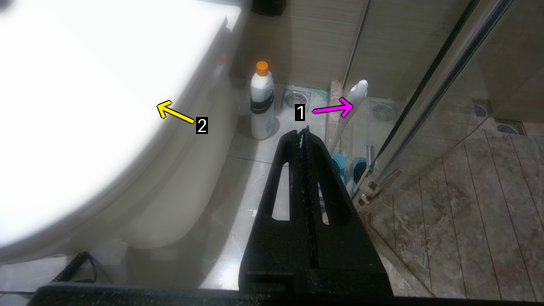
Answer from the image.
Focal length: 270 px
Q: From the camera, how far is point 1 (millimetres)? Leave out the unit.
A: 427
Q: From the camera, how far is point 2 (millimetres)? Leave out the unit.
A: 378
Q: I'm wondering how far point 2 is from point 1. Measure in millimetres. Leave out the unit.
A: 278
